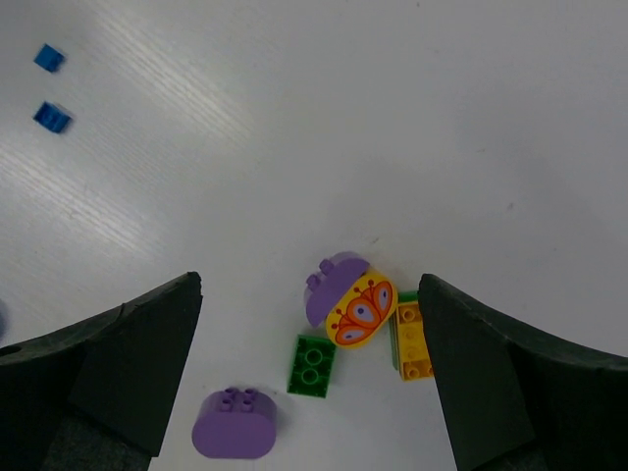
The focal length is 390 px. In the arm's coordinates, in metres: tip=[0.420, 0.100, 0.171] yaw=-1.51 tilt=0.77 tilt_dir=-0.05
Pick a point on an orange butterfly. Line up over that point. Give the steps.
Orange butterfly: at (367, 311)
Going straight down, the gripper lands at: (296, 234)
Error right in the image ≈ 0.052 m
Error up in the image ≈ -0.056 m
Image right, in the arm's axes = (cos(yaw), sin(yaw)) = (cos(-1.51), sin(-1.51)) = (0.061, -0.998)
Image up, in the arm's axes = (-sin(yaw), cos(yaw)) = (0.998, 0.061)
Move = error right × image right + error up × image up = 0.052 × (0.061, -0.998) + (-0.056) × (0.998, 0.061) = (-0.053, -0.055) m
Goal = tip + move = (0.420, 0.100) + (-0.053, -0.055) = (0.367, 0.045) m
Distance to move = √((-0.053)² + (-0.055)²) = 0.076 m
Lined up to begin with (within 0.02 m)? 0.076 ≥ 0.02, so no
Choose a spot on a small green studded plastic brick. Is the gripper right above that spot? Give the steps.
Small green studded plastic brick: at (315, 352)
Going straight down, the gripper lands at: (296, 234)
Error right in the image ≈ 0.013 m
Error up in the image ≈ -0.093 m
Image right, in the arm's axes = (cos(yaw), sin(yaw)) = (cos(-1.51), sin(-1.51)) = (0.061, -0.998)
Image up, in the arm's axes = (-sin(yaw), cos(yaw)) = (0.998, 0.061)
Move = error right × image right + error up × image up = 0.013 × (0.061, -0.998) + (-0.093) × (0.998, 0.061) = (-0.092, -0.019) m
Goal = tip + move = (0.420, 0.100) + (-0.092, -0.019) = (0.328, 0.081) m
Distance to move = √((-0.092)² + (-0.019)²) = 0.094 m
Lined up (within 0.02 m)? 0.094 ≥ 0.02, so no
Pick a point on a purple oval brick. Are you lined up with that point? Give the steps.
Purple oval brick: at (236, 422)
Going straight down, the gripper lands at: (296, 234)
Error right in the image ≈ -0.047 m
Error up in the image ≈ -0.138 m
Image right, in the arm's axes = (cos(yaw), sin(yaw)) = (cos(-1.51), sin(-1.51)) = (0.061, -0.998)
Image up, in the arm's axes = (-sin(yaw), cos(yaw)) = (0.998, 0.061)
Move = error right × image right + error up × image up = -0.047 × (0.061, -0.998) + (-0.138) × (0.998, 0.061) = (-0.141, 0.038) m
Goal = tip + move = (0.420, 0.100) + (-0.141, 0.038) = (0.279, 0.138) m
Distance to move = √((-0.141)² + 0.038²) = 0.146 m
Lined up (within 0.02 m)? 0.146 ≥ 0.02, so no
